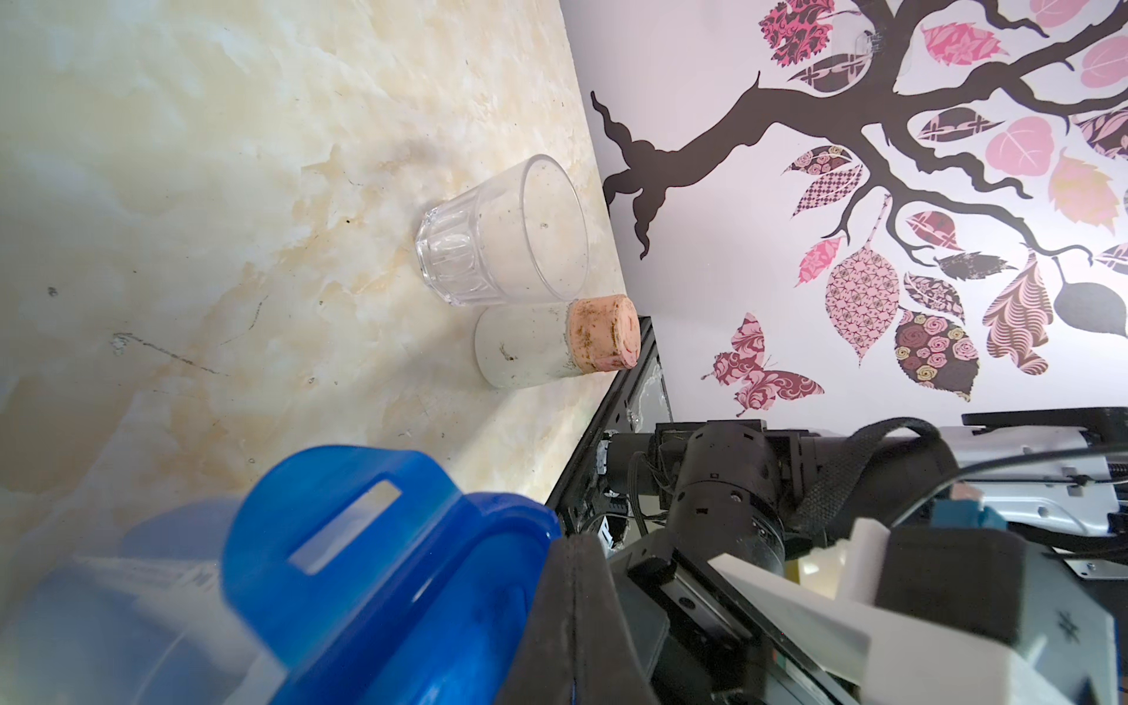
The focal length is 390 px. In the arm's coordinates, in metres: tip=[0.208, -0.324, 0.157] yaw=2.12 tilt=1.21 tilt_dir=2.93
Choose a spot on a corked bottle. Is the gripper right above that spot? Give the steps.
Corked bottle: at (534, 343)
Going straight down, the gripper lands at: (251, 518)
Gap right in the image ≈ 0.130 m
Gap up in the image ≈ 0.095 m
Image right, in the arm's axes = (cos(yaw), sin(yaw)) = (cos(2.12), sin(2.12)) = (-0.522, 0.853)
Image up, in the arm's axes = (-sin(yaw), cos(yaw)) = (-0.853, -0.522)
Move = gap right × image right + gap up × image up = 0.130 × (-0.522, 0.853) + 0.095 × (-0.853, -0.522) = (-0.149, 0.061) m
Target = tip + move = (0.208, -0.324) + (-0.149, 0.061) = (0.059, -0.263) m
Distance to move = √((-0.149)² + 0.061²) = 0.161 m
Lined up (within 0.02 m)? 0.161 ≥ 0.02, so no
